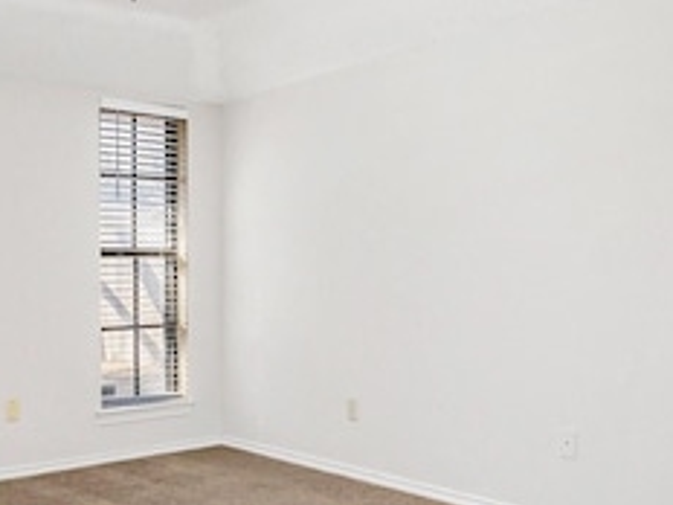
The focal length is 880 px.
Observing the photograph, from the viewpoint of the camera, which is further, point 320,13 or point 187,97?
point 187,97

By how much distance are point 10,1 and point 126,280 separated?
180 cm

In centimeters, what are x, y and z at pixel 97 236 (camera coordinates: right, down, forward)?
(-142, -9, 503)

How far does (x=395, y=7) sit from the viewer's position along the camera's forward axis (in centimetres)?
432

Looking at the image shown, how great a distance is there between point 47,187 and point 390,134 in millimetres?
1903

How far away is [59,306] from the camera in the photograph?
4.84m

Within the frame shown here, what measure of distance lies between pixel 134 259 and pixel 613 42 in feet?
9.68

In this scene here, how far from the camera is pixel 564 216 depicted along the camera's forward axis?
13.0 ft

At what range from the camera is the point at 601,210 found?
384 cm

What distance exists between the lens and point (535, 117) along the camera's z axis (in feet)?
13.3

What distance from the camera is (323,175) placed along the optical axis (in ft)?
16.5

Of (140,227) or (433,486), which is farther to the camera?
(140,227)

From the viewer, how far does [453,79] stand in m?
4.40

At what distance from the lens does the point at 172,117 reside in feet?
17.9

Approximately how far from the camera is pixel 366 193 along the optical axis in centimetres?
480

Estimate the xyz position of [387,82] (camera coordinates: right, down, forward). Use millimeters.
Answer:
(237, -877, 4707)

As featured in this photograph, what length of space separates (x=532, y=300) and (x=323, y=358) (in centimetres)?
139

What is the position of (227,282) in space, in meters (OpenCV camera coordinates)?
(-0.72, 0.20, 5.64)

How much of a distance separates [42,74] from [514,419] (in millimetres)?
3037

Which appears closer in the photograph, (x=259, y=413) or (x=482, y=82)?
(x=482, y=82)

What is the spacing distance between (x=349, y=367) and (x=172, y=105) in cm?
196
